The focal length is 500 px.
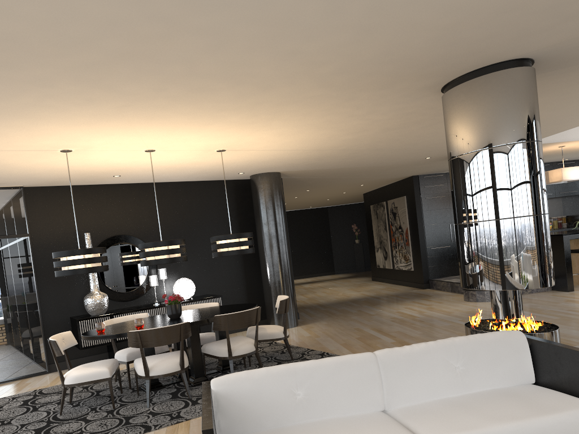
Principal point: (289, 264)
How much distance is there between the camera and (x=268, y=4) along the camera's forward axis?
259cm

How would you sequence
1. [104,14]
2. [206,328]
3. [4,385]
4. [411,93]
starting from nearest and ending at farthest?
1. [104,14]
2. [411,93]
3. [4,385]
4. [206,328]

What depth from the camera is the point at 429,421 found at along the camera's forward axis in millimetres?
2556

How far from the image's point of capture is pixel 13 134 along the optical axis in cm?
444

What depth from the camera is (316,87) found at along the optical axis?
4.10 meters

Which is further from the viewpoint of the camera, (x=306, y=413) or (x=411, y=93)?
(x=411, y=93)

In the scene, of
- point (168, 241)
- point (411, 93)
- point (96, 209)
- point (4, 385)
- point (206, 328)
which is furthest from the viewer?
point (206, 328)

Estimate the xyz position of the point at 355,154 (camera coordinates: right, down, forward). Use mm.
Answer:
(1025, -1717, 7770)

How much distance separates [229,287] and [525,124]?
5.92m

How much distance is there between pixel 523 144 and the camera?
3.99 metres

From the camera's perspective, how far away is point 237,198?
9020 mm

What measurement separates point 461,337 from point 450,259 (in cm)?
949

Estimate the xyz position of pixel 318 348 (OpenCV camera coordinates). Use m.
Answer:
(0.40, 1.15, 6.88)

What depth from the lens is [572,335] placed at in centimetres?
598

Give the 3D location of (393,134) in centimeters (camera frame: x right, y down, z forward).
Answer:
(135, -170, 652)

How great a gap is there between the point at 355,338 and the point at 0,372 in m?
5.04

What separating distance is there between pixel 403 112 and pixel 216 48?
2816mm

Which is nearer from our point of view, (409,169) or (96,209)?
(96,209)

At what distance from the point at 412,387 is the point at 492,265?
1807 millimetres

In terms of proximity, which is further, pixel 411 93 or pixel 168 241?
pixel 168 241

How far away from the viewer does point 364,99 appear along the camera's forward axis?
182 inches

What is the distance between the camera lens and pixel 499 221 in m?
4.12

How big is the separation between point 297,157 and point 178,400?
13.2ft
